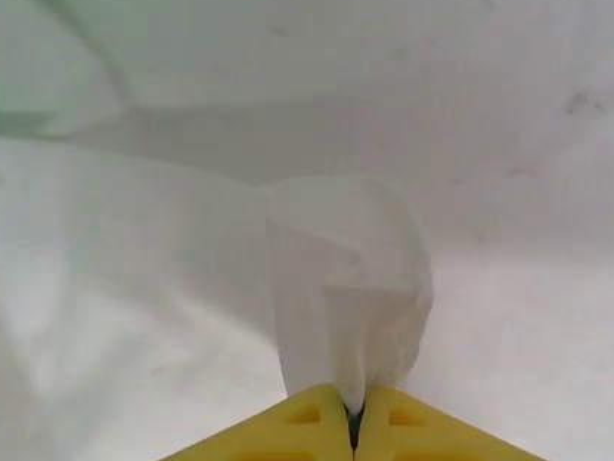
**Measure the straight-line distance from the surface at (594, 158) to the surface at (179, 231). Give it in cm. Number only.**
12.1

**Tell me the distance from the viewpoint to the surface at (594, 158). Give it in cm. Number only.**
15.1

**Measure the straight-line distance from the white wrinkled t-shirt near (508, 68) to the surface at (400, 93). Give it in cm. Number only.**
3.1

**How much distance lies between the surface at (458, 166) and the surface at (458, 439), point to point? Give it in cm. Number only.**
10.0

